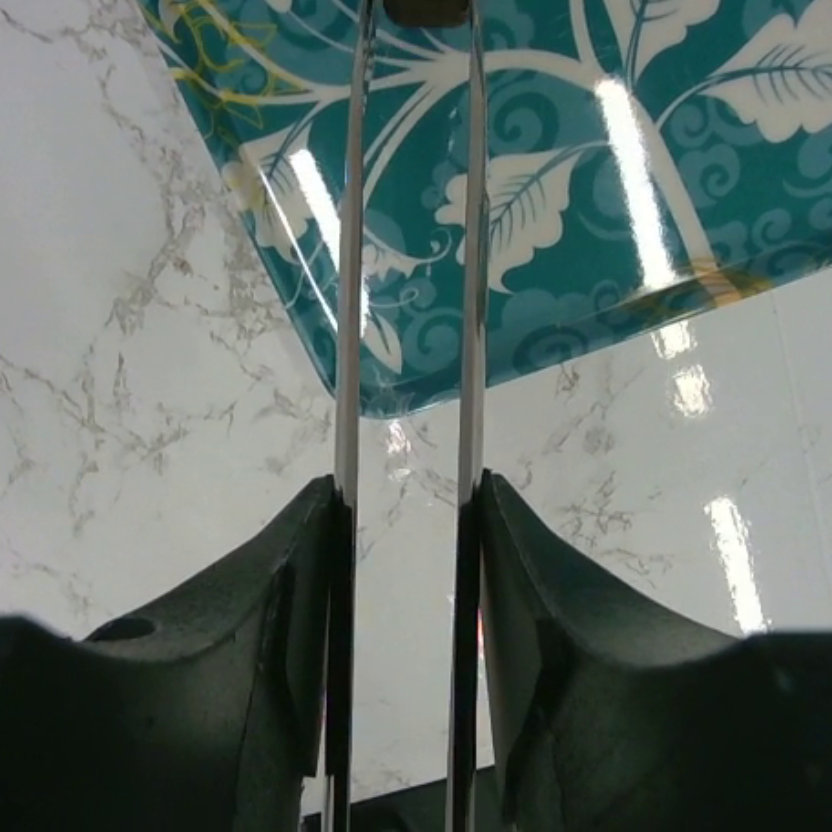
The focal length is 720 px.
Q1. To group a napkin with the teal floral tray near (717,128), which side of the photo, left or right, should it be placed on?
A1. right

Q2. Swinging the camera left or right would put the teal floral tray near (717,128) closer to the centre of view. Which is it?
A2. right

